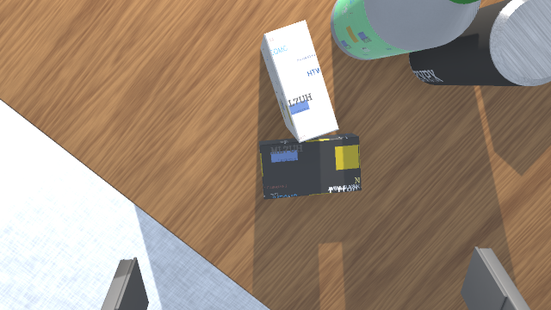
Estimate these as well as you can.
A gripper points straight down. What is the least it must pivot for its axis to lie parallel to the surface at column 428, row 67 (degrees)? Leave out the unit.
0
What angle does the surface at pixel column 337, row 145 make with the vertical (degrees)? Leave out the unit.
90
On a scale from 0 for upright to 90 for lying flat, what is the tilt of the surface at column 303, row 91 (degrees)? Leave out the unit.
90
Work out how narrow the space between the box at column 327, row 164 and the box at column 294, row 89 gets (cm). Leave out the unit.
1.1
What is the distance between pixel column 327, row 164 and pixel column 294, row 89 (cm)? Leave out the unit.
10.9
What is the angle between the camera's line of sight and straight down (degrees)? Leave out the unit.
10
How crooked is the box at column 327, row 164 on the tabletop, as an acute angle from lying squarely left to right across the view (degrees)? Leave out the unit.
5
